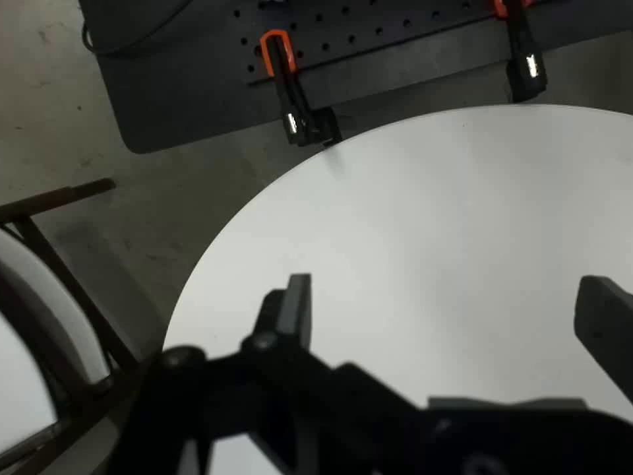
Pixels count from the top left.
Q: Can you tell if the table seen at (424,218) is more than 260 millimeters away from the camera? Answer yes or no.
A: yes
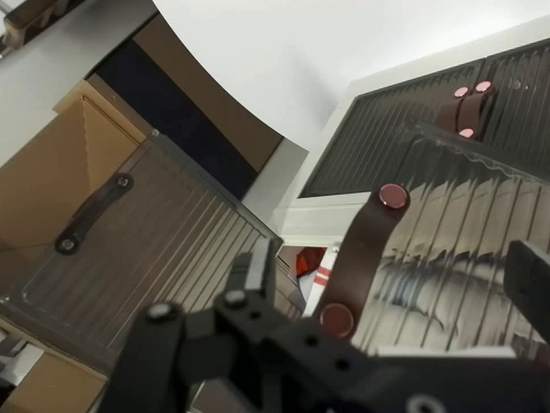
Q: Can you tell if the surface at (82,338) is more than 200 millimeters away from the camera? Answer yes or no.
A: yes
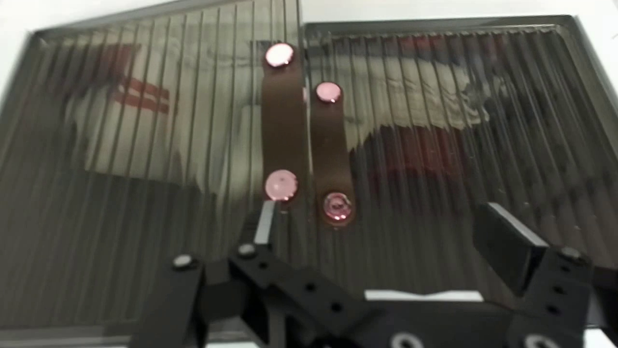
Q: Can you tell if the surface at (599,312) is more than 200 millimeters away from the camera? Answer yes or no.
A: no
